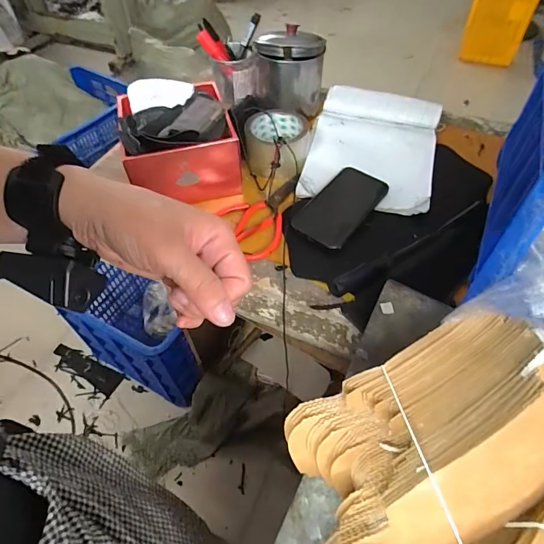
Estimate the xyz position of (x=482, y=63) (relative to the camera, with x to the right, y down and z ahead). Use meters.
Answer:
(1.285, -1.273, 2.349)

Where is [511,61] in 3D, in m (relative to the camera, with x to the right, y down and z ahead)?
(1.429, -1.255, 2.287)

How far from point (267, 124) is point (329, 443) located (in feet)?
1.644

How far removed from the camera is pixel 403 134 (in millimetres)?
622

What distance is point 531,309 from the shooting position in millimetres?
270

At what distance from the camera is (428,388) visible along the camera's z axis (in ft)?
0.929

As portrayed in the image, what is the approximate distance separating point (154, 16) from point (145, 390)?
207.6cm

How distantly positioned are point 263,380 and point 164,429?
346 mm

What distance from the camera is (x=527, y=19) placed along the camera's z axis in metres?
2.074

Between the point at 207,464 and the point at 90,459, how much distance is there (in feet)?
2.547

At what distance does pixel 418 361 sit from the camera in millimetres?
295

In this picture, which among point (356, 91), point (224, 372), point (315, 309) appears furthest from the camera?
point (224, 372)

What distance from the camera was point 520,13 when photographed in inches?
81.73

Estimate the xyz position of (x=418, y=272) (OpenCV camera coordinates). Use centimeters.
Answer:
(18.4, 0.0, 48.2)

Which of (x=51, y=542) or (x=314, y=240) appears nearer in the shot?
(x=51, y=542)

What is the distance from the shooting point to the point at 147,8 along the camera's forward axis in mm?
2156

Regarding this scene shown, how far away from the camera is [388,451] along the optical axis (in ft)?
0.891

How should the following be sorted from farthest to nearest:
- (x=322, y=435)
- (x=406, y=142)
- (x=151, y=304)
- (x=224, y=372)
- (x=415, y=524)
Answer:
1. (x=151, y=304)
2. (x=224, y=372)
3. (x=406, y=142)
4. (x=322, y=435)
5. (x=415, y=524)

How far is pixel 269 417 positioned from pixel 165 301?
1.690ft

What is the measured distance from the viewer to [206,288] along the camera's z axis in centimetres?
21.9

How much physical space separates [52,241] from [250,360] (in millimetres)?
725

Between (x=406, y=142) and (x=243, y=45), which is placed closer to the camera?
(x=406, y=142)
